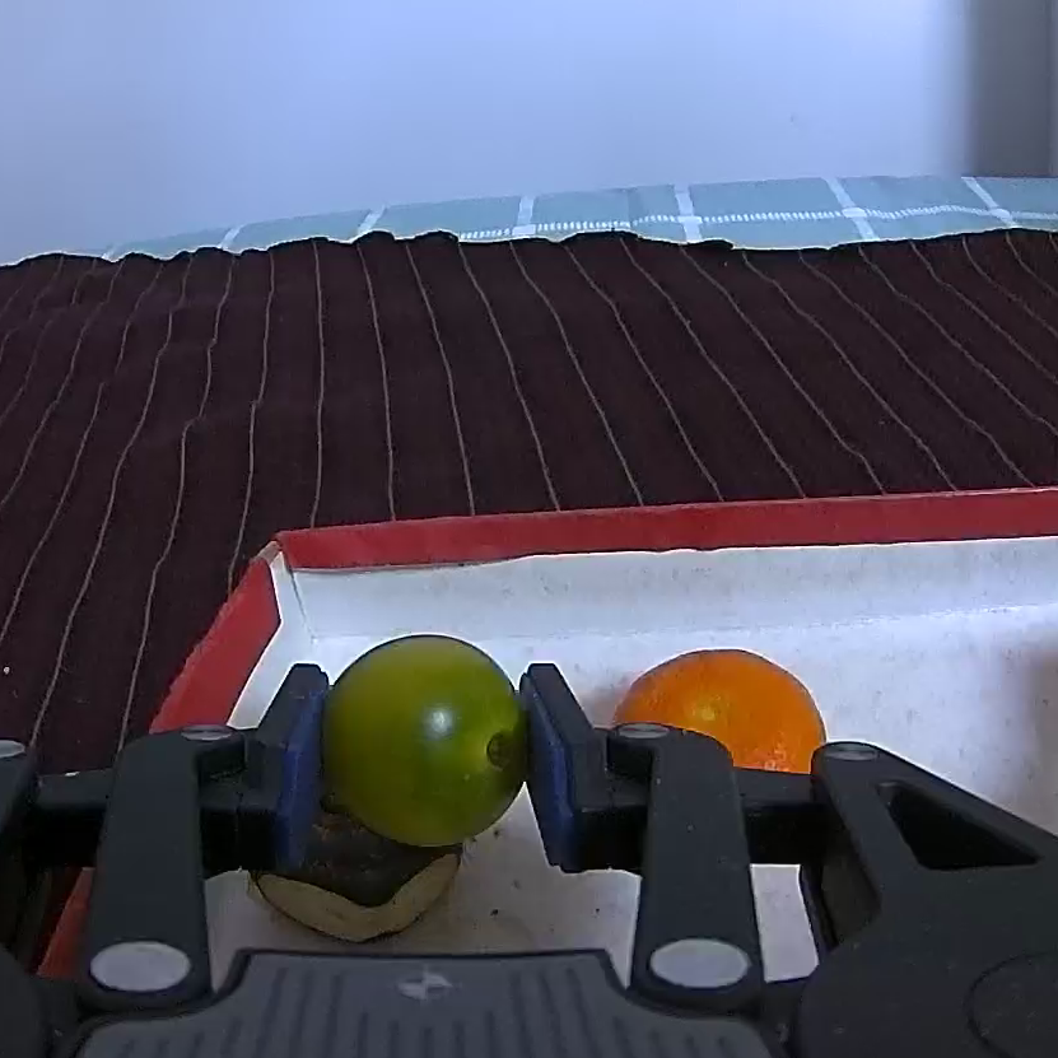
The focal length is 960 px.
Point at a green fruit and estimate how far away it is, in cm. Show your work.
Location: (420, 722)
Opposite edges: (424, 635), (424, 846)
Span in pixels = 846 - 635 = 211 px
True span: about 3.1 cm
Distance = focal length * true span / span in pixels = 960 * 3.1 / 211 = 14.1 cm
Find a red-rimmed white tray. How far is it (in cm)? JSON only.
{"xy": [1015, 642], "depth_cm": 19.8}
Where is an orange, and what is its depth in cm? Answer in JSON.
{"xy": [739, 699], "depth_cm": 16.7}
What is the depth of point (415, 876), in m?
0.162
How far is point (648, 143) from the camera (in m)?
0.748
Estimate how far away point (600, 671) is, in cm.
22.0
